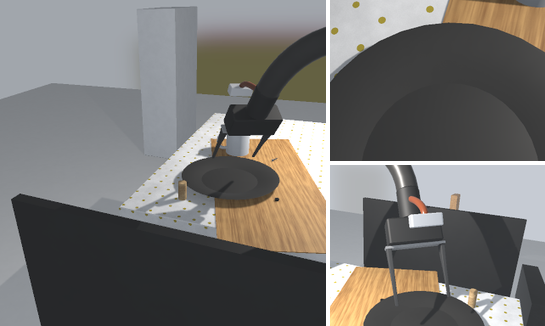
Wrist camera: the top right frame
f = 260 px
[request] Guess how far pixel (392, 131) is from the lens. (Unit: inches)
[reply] 9.4 in.
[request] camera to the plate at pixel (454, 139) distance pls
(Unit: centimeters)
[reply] 22.9 cm.
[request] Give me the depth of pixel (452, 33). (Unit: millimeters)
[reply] 242 mm.
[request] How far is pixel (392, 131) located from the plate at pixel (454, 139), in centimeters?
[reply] 5.8 cm.
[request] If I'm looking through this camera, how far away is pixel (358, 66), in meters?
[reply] 0.245 m.
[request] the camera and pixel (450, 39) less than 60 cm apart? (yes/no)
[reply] Yes.
